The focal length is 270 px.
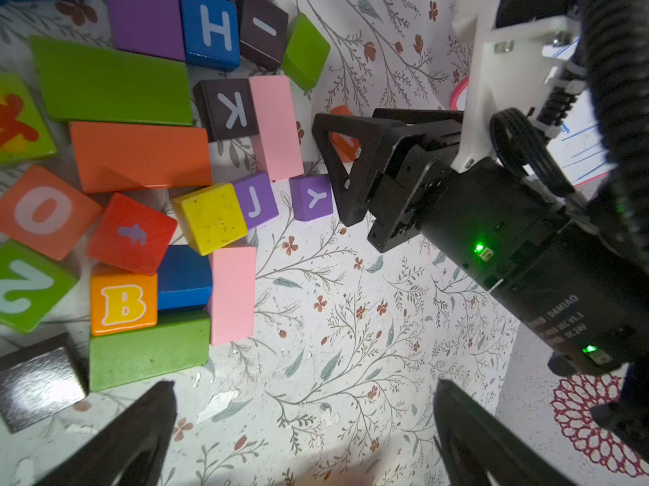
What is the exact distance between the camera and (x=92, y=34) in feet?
0.40

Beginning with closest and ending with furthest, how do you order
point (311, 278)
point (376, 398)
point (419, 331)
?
point (311, 278) → point (376, 398) → point (419, 331)

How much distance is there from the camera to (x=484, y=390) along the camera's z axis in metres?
0.59

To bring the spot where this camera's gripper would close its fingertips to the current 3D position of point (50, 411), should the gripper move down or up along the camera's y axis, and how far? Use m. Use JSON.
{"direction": "down", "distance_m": 0.026}

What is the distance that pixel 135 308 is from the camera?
13.7 centimetres

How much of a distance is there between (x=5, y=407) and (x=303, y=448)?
224 mm

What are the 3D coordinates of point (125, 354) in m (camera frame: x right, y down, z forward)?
(-0.106, 0.055, 0.139)

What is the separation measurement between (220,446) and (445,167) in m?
0.24

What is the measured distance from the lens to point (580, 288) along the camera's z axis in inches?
4.52

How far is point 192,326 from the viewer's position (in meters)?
0.16

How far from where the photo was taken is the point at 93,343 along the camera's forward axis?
13.0 centimetres

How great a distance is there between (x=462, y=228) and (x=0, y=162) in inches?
7.91

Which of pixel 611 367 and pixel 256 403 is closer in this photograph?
pixel 611 367

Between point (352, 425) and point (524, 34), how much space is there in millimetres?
338

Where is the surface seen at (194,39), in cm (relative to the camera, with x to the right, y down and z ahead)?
(-6.8, -9.9, 13.7)

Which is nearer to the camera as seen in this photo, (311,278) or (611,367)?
(611,367)

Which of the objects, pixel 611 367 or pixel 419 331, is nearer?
pixel 611 367

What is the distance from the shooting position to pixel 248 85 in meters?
0.16

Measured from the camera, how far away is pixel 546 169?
121 millimetres

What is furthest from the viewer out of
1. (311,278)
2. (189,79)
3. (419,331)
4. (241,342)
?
(419,331)

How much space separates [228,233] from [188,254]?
0.03 m

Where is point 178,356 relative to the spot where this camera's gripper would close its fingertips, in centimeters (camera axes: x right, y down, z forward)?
(-8.2, 1.3, 6.3)

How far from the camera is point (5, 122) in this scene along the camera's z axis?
0.10m

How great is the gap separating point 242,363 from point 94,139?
161mm

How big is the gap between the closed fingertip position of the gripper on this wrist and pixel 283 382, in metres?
0.15

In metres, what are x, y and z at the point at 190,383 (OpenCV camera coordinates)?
(-0.091, 0.089, 0.181)

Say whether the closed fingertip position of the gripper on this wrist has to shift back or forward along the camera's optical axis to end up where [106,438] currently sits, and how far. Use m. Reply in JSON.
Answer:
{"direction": "back", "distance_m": 0.030}
